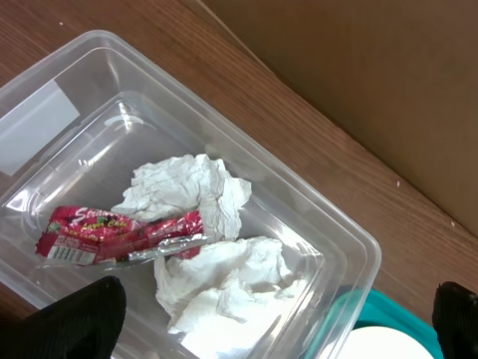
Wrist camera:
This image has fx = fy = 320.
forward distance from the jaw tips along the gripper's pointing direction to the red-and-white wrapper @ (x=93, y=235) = 17 centimetres.
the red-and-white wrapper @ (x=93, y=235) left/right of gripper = Left.
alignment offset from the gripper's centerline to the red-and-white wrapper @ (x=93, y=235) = 17 centimetres left / 10 centimetres down.
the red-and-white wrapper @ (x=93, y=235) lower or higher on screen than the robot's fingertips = Higher.
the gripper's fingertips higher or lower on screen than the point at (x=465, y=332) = Higher.
